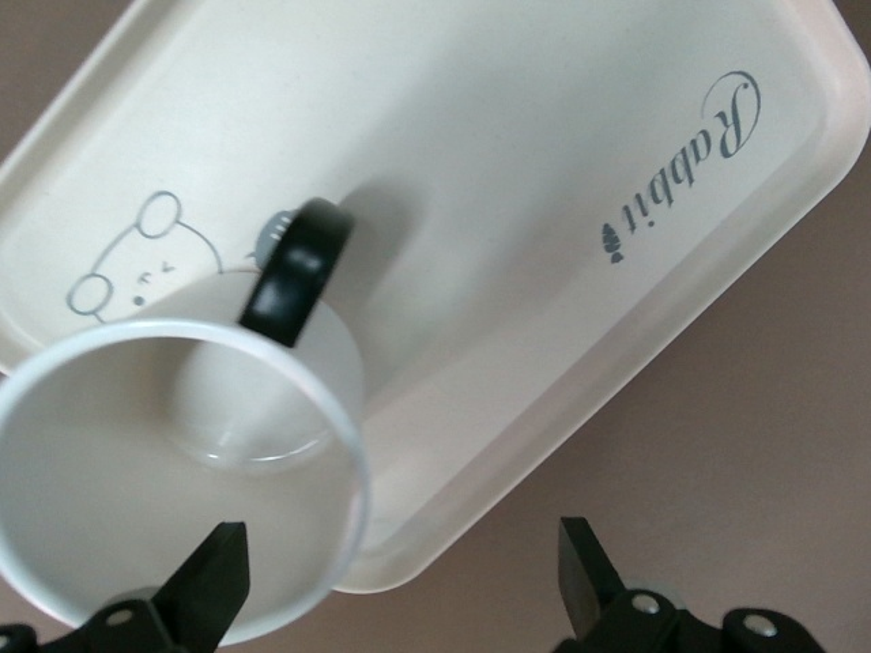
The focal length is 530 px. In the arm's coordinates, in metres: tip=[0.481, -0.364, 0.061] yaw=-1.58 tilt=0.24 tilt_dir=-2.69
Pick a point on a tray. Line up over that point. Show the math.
Tray: pixel (572, 395)
Going straight down, the gripper lands at: (399, 432)
Gap right in the image ≈ 0.076 m
Gap up in the image ≈ 0.012 m
Image right, in the arm's axes = (cos(yaw), sin(yaw)) = (cos(-1.58), sin(-1.58)) = (-0.009, -1.000)
Image up, in the arm's axes = (-sin(yaw), cos(yaw)) = (1.000, -0.009)
Move = gap right × image right + gap up × image up = 0.076 × (-0.009, -1.000) + 0.012 × (1.000, -0.009) = (0.011, -0.076) m
New position = tip + move = (0.481, -0.364) + (0.011, -0.076) = (0.492, -0.440) m
Length of the move = √(0.011² + (-0.076)²) = 0.077 m
Lined up to begin with (within 0.02 m)? 0.077 ≥ 0.02, so no
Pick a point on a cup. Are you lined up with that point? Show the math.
Cup: pixel (177, 463)
Going straight down, the gripper lands at: (399, 432)
Gap right in the image ≈ -0.085 m
Gap up in the image ≈ 0.003 m
Image right, in the arm's axes = (cos(yaw), sin(yaw)) = (cos(-1.58), sin(-1.58)) = (-0.009, -1.000)
Image up, in the arm's axes = (-sin(yaw), cos(yaw)) = (1.000, -0.009)
Move = gap right × image right + gap up × image up = -0.085 × (-0.009, -1.000) + 0.003 × (1.000, -0.009) = (0.004, 0.085) m
New position = tip + move = (0.481, -0.364) + (0.004, 0.085) = (0.485, -0.279) m
Length of the move = √(0.004² + 0.085²) = 0.085 m
Lined up (within 0.02 m)? 0.085 ≥ 0.02, so no
